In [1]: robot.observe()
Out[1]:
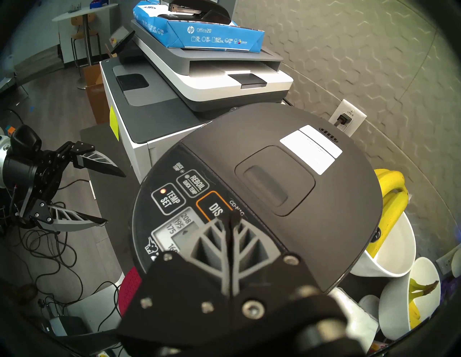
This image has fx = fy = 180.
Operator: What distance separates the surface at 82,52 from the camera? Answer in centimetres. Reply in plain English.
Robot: Relative to the camera, the surface at 82,52 sits at a depth of 234.6 cm.
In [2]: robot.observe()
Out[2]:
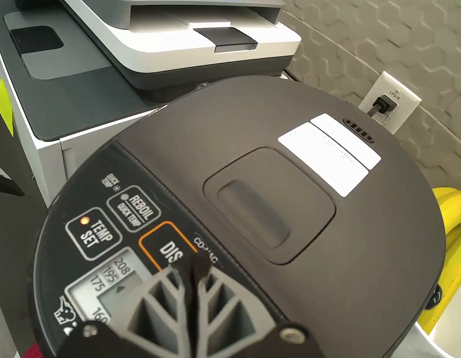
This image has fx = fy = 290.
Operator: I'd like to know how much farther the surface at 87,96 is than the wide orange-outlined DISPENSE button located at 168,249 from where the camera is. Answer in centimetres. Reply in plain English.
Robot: With the wide orange-outlined DISPENSE button located at 168,249 set to zero depth, the surface at 87,96 sits at 19.6 cm.
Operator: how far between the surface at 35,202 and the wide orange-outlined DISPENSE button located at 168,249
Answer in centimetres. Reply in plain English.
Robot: The surface at 35,202 and the wide orange-outlined DISPENSE button located at 168,249 are 43.5 cm apart.
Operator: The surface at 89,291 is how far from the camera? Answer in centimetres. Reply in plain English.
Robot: Judging by eye, the surface at 89,291 is 10.1 cm from the camera.
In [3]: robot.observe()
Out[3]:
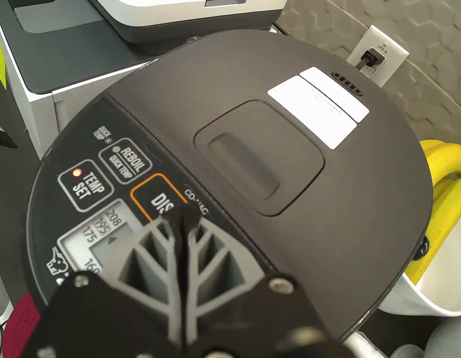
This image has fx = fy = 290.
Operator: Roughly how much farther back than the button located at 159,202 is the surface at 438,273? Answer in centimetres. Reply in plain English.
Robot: From the camera, the surface at 438,273 is more distant than the button located at 159,202 by 31.7 cm.
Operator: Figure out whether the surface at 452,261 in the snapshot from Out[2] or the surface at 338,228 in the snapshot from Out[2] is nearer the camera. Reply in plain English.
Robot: Between the surface at 338,228 in the snapshot from Out[2] and the surface at 452,261 in the snapshot from Out[2], the one more in the foreground is the surface at 338,228 in the snapshot from Out[2].
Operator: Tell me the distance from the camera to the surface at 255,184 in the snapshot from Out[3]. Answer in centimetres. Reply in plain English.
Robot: The camera sees the surface at 255,184 in the snapshot from Out[3] at a depth of 14.1 cm.
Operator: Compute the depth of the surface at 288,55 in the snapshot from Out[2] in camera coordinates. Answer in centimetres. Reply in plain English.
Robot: Along the camera's viewing axis, the surface at 288,55 in the snapshot from Out[2] is 42.8 cm out.
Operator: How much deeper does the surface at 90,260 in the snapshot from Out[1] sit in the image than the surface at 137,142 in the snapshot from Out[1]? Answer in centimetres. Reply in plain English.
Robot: How much farther the surface at 90,260 in the snapshot from Out[1] is than the surface at 137,142 in the snapshot from Out[1] from the camera: 71.7 cm.
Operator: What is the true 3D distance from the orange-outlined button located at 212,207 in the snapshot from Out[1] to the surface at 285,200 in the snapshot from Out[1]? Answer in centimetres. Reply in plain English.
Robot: The orange-outlined button located at 212,207 in the snapshot from Out[1] and the surface at 285,200 in the snapshot from Out[1] sit about 5.7 cm from each other.
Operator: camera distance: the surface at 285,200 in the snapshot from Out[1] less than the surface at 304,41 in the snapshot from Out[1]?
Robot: Yes
